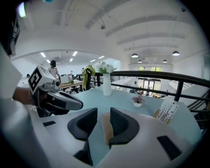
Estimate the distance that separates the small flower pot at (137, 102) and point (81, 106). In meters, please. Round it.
0.34
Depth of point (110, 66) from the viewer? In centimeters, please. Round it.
44
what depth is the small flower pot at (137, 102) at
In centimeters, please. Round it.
29
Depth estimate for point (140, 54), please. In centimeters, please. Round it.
394
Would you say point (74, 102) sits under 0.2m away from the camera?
Yes.
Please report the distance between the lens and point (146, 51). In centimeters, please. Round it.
341
